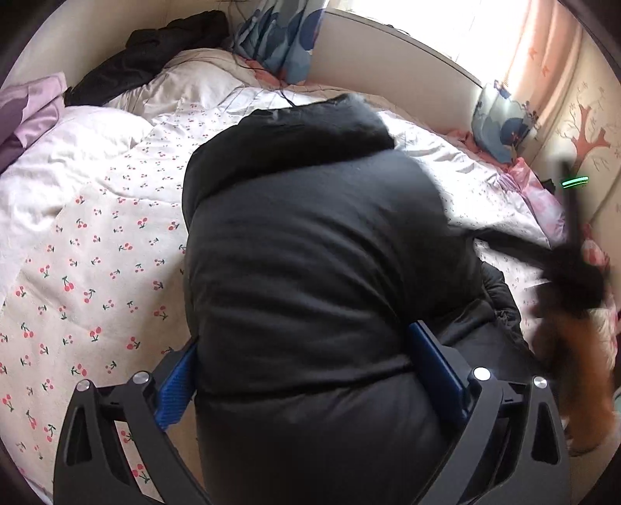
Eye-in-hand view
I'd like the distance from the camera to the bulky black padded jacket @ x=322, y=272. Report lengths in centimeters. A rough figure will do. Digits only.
9
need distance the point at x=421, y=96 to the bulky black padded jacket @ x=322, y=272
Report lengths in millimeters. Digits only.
1164
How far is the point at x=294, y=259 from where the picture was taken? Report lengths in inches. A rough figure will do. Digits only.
4
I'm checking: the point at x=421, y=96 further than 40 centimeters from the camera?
Yes
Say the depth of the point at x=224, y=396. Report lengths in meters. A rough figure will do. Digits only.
0.08
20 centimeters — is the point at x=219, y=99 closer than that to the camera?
No
